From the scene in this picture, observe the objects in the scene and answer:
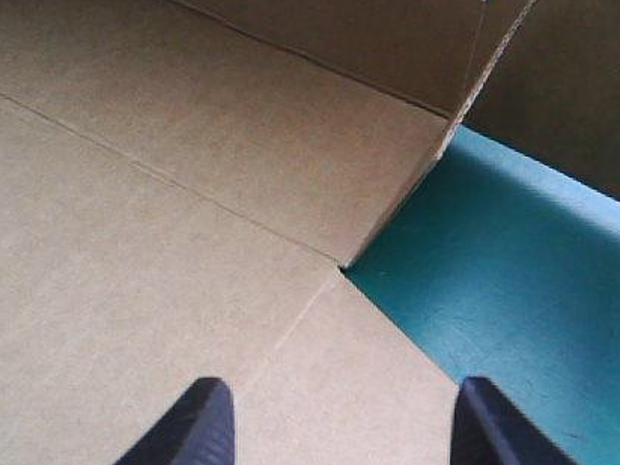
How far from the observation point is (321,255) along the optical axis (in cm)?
30.4

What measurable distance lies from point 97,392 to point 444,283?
13.8 centimetres

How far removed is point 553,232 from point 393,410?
0.361ft

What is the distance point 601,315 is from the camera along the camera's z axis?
288 mm

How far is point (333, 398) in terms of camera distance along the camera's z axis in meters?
0.265

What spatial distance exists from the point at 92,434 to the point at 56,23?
0.234 metres

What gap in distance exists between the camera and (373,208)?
32.1 cm

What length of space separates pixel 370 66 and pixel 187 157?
0.099 m

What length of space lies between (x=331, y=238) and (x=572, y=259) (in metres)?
0.100

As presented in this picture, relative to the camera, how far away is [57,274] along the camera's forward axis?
298 millimetres

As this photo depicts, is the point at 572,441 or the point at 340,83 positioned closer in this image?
the point at 572,441

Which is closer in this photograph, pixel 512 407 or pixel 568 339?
pixel 512 407

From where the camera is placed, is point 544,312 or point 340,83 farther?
point 340,83

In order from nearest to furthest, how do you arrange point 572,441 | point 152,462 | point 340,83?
point 152,462, point 572,441, point 340,83

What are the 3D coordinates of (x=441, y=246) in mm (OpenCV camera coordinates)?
(55, 6, 308)

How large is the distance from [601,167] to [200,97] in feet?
0.617

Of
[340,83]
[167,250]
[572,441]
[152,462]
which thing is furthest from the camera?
[340,83]

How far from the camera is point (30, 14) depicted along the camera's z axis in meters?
0.400

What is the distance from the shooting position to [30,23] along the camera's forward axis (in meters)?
0.395

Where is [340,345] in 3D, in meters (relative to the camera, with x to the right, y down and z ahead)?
(0.012, 0.042, 0.278)

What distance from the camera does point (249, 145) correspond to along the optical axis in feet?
1.127

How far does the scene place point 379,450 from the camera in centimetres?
25.3

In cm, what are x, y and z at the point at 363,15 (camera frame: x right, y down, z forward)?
(2.4, -9.9, 33.9)
